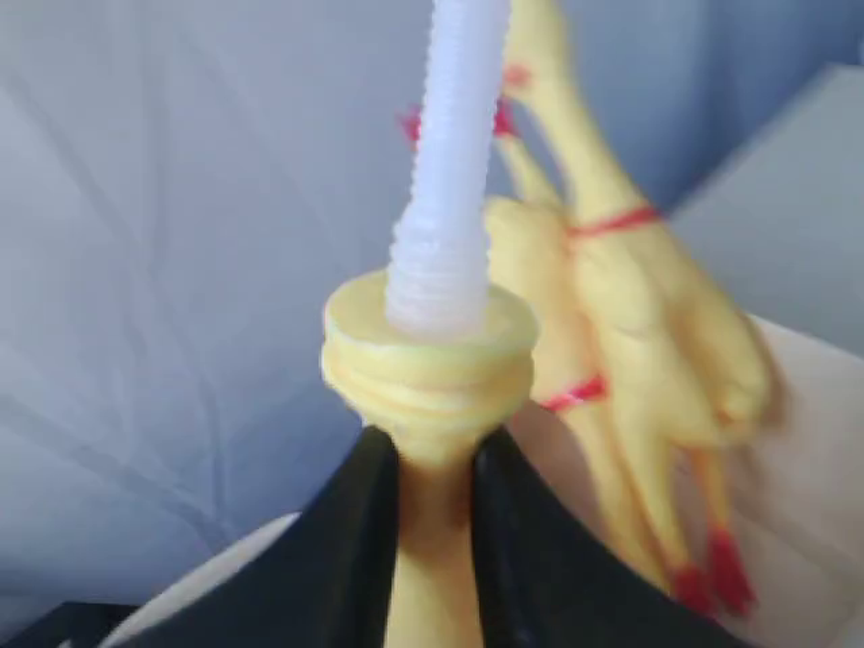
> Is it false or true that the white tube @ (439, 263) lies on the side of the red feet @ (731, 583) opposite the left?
False.
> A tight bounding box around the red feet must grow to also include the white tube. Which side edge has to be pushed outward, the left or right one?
Left.
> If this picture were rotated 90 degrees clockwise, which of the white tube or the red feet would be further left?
The red feet.
